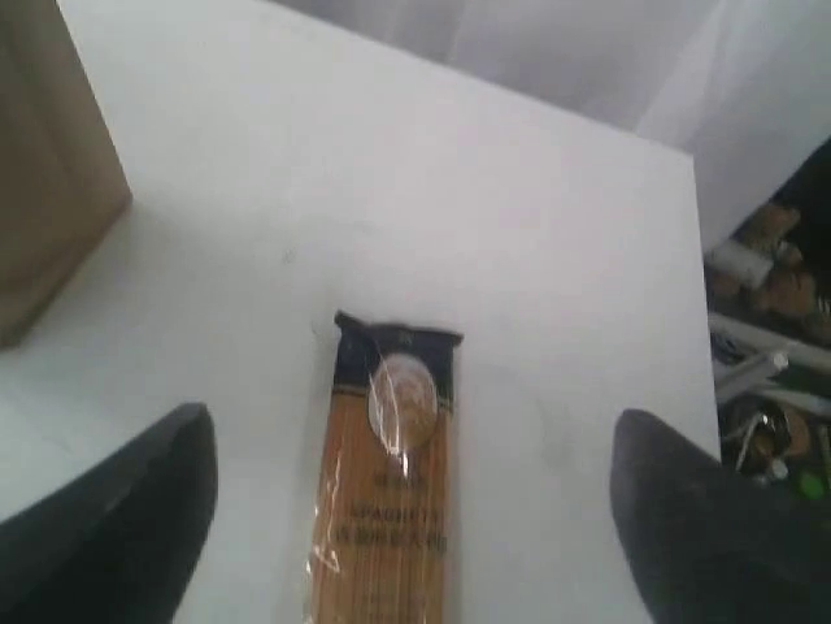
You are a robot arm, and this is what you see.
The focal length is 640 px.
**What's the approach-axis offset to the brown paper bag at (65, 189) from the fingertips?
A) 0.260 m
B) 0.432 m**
A

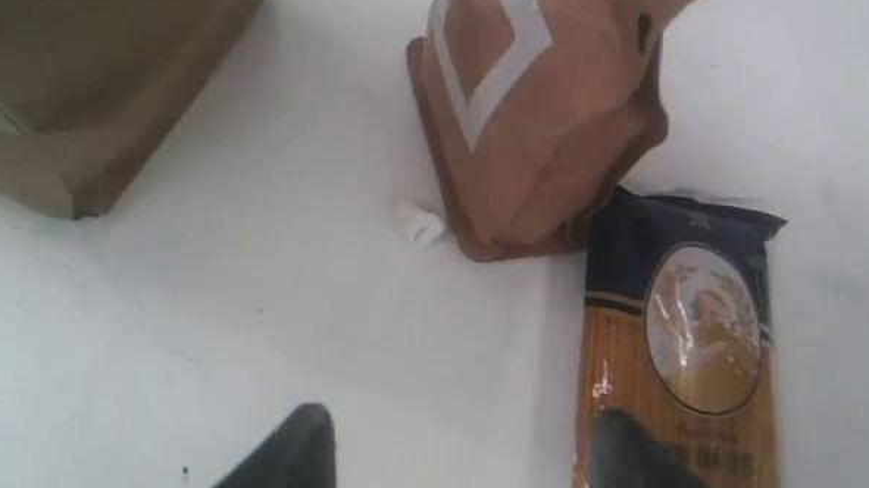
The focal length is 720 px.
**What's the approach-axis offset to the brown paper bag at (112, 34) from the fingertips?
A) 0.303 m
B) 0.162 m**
B

